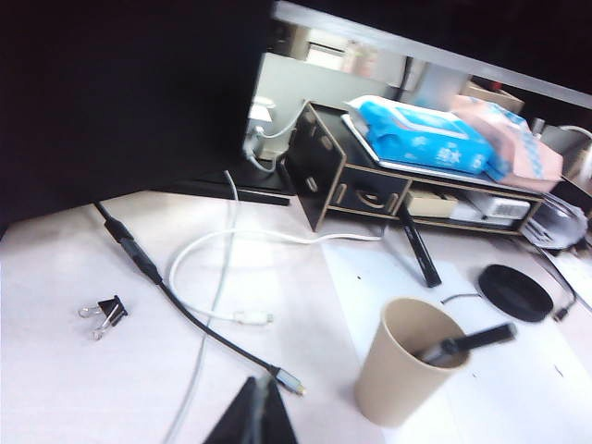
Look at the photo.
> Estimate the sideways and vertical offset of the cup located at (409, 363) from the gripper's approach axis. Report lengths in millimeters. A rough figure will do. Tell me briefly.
It's 85mm right and 160mm down.
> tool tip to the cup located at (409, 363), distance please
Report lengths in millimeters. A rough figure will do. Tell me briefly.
Looks like 239mm.
